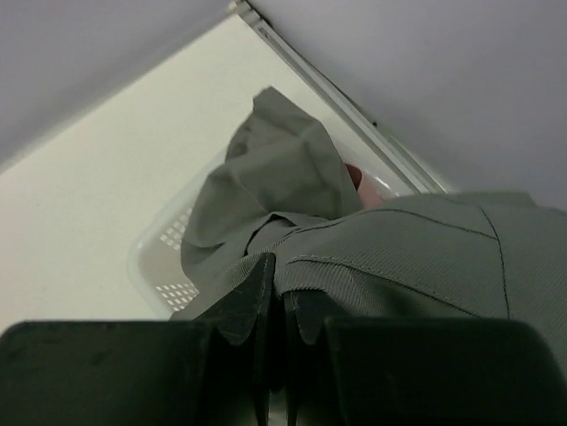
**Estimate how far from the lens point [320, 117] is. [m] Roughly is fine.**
Approximately 0.54 m.

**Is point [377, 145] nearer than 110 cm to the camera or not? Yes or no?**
Yes.

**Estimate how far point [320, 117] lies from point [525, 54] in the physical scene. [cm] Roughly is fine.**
Approximately 28 cm.

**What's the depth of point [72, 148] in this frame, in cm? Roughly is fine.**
Approximately 58 cm.

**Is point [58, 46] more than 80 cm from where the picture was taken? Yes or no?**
No.

